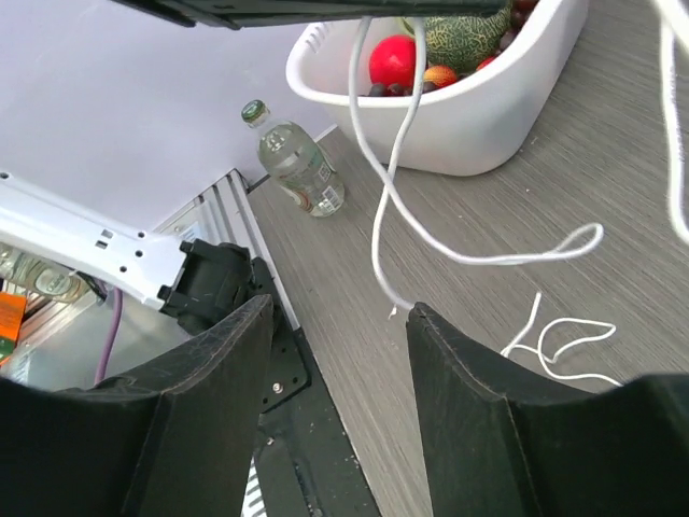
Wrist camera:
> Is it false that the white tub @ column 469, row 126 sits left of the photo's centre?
yes
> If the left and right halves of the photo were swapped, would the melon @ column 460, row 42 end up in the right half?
no
